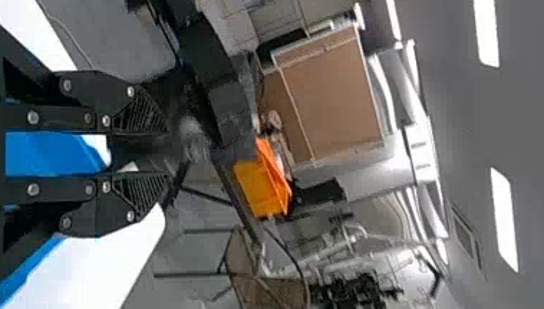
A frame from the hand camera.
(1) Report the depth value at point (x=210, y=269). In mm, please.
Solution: about 2466 millimetres
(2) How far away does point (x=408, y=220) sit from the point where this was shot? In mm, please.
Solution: about 5296 millimetres
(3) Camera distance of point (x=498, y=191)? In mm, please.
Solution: about 3548 millimetres
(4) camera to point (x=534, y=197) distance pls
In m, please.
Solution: about 3.003 metres
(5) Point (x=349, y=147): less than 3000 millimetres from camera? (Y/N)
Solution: N
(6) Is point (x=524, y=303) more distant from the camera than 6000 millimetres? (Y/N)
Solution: N
